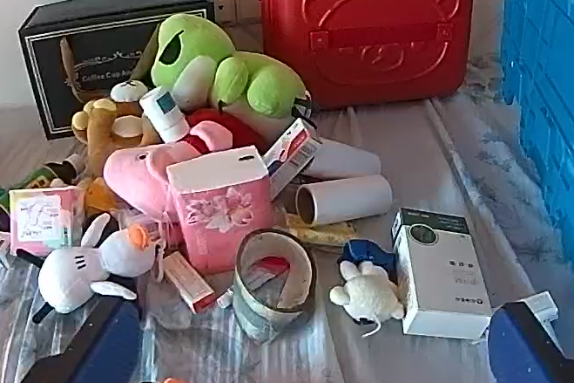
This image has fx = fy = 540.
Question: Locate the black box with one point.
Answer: (101,60)

